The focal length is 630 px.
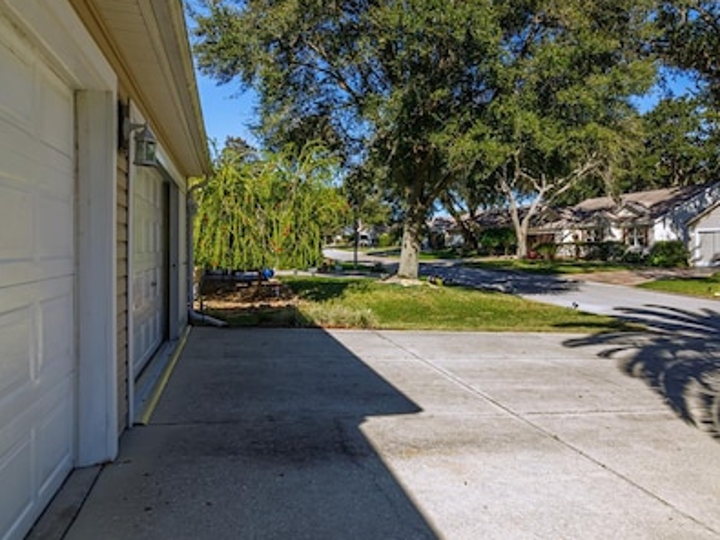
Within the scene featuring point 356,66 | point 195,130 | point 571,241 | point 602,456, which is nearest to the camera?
point 602,456

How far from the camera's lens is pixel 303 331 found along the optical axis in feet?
35.3

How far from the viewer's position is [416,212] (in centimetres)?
2081

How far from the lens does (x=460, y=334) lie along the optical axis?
35.7ft

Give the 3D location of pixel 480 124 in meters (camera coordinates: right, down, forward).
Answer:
(2.97, -3.57, 15.11)

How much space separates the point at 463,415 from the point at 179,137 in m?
4.77

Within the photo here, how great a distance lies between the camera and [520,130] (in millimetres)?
14421

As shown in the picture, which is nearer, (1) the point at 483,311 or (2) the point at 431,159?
(1) the point at 483,311

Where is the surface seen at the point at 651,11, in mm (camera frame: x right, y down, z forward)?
(9026, -7989, 18509)

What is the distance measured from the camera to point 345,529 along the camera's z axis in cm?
341

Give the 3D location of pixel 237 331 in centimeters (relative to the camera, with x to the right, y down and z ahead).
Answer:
(-202, 101, 1066)

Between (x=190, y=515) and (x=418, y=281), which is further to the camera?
(x=418, y=281)

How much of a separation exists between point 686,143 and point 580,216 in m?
8.69

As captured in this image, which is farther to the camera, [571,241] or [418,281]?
[571,241]

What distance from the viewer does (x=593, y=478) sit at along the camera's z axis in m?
4.17

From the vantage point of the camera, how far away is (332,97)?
61.1ft

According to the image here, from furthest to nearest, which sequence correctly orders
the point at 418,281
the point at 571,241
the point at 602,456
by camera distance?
the point at 571,241 > the point at 418,281 > the point at 602,456

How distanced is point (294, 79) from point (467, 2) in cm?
546

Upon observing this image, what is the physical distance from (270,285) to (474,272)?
16.6m

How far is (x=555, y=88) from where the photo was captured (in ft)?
50.6

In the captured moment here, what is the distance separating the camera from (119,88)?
4.55 metres

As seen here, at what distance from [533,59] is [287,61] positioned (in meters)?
6.59

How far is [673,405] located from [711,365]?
2.67 metres
